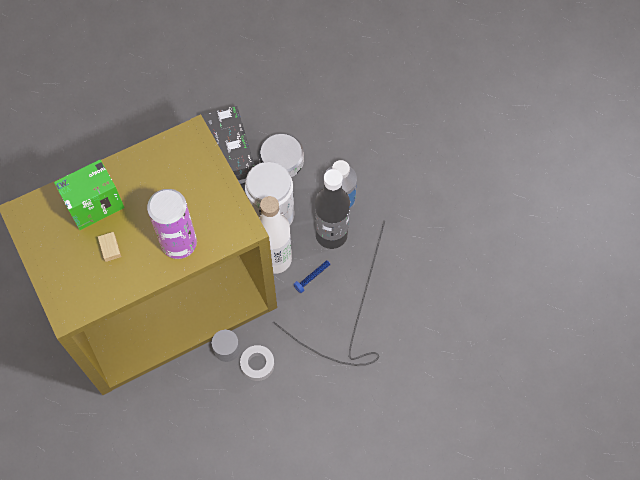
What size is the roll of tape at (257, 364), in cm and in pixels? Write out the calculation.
Actual size ≈ 6.1 cm
Edges: (257, 345), (257, 380)
Size in the image = 380 − 345 = 35 px
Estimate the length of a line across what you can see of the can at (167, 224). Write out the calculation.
Actual size ≈ 5.1 cm
Edges: (155, 229), (190, 218)
Size in the image = √((190 − 155)² + (229 − 218)²) = 37 px
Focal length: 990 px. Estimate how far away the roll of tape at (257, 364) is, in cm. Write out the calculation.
Distance = focal length × actual size ÷ size in the image = 990 × 6.1 ÷ 35 = 172.5 cm
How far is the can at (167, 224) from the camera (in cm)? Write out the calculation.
Distance = focal length × actual size ÷ size in the image = 990 × 5.1 ÷ 37 = 136.5 cm
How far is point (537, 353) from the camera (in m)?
1.73
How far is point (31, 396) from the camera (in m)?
1.70
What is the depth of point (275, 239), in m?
1.66
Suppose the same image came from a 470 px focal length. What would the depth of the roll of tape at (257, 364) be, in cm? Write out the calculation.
Distance = focal length × actual size ÷ size in the image = 470 × 6.1 ÷ 35 = 81.9 cm
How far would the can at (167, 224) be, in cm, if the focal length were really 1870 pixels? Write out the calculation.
Distance = focal length × actual size ÷ size in the image = 1870 × 5.1 ÷ 37 = 257.8 cm
